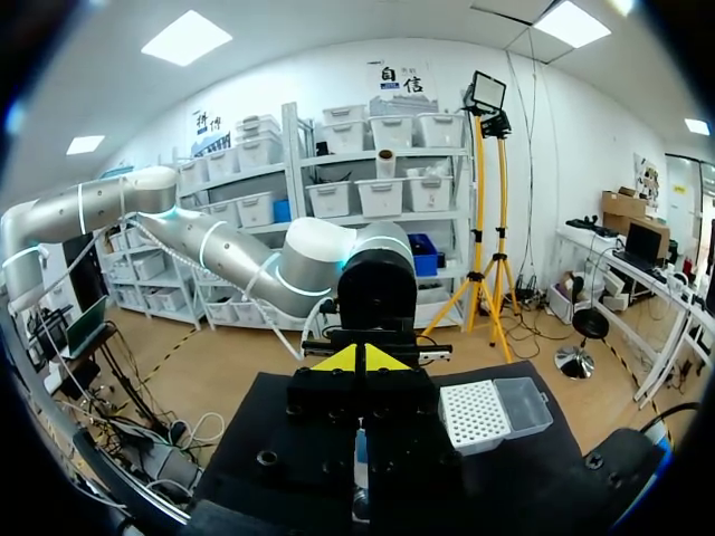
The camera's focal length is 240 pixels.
less depth (the spot at pixel (289, 326) vs the spot at pixel (528, 395)): spot at pixel (528, 395)
camera-to-spot at pixel (259, 228) distance (feet): 5.1
the spot at pixel (446, 69) range from camera (feet): 4.9
the spot at pixel (226, 140) depth (feet): 6.1
dist the spot at pixel (446, 69) to the spot at pixel (553, 302) (feet): 7.8
